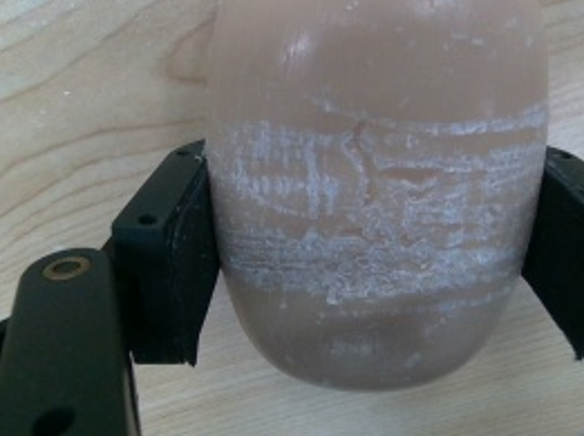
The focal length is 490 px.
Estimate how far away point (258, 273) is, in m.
0.082
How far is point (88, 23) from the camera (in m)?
0.092
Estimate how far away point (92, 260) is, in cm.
6.9
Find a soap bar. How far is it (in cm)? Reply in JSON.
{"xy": [379, 74], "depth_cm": 7.1}
